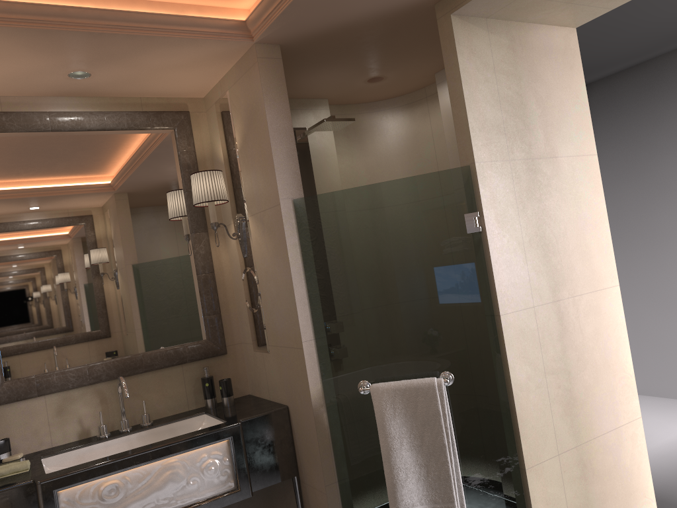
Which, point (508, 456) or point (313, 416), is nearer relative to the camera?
point (313, 416)

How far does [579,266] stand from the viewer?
267 cm

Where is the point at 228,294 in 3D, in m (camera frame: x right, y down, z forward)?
(-0.60, 0.22, 3.19)

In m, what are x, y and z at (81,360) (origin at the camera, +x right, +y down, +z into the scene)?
(-1.21, 0.50, 2.77)

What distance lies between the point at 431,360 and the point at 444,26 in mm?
3677

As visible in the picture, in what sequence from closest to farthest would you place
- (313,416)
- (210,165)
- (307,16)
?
(307,16)
(313,416)
(210,165)

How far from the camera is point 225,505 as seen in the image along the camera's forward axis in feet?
8.28

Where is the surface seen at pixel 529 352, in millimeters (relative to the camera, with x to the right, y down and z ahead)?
(798, 413, 2452)

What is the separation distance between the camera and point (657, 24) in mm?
3693

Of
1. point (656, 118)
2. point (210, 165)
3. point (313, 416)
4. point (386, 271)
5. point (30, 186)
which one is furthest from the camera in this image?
point (386, 271)

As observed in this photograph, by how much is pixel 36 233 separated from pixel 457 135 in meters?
1.97

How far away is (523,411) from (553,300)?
503 millimetres

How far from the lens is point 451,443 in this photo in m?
2.38

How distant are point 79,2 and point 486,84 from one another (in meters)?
1.64

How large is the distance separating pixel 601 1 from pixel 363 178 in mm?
1723

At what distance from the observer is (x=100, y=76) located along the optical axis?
8.80 feet

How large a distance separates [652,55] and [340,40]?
2915 millimetres

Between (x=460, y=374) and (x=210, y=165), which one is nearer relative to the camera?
(x=210, y=165)

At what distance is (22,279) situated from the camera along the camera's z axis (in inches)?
106

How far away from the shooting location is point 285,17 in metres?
2.38

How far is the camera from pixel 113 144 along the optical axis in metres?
2.94

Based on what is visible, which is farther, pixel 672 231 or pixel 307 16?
pixel 672 231

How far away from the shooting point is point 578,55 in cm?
281
